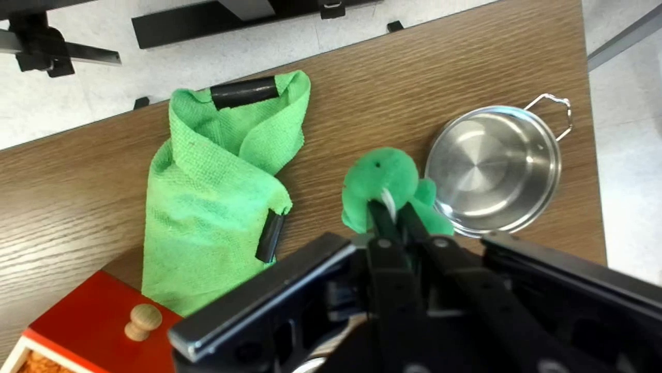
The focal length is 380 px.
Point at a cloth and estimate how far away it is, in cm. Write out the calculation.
Position in the image: (214, 189)
Edge pixels: (148, 176), (291, 202)
Apparent size = √((291 - 148)² + (202 - 176)²) = 145 px
Real size ≈ 10.2 cm
Distance = focal length · real size / apparent size = 380 · 10.2 / 145 = 26.7 cm
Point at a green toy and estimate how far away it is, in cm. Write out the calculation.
Position in the image: (382, 171)
Edge pixels: (343, 190), (435, 191)
Apparent size = √((435 - 343)² + (191 - 190)²) = 92 px
Real size ≈ 4.4 cm
Distance = focal length · real size / apparent size = 380 · 4.4 / 92 = 18.2 cm
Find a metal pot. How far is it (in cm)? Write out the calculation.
Position in the image: (493, 167)
Edge pixels: (490, 106), (518, 230)
Apparent size = √((518 - 490)² + (230 - 106)²) = 127 px
Real size ≈ 10.0 cm
Distance = focal length · real size / apparent size = 380 · 10.0 / 127 = 29.9 cm
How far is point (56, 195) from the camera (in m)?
0.314
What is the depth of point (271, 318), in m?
0.093
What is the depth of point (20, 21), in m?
0.289
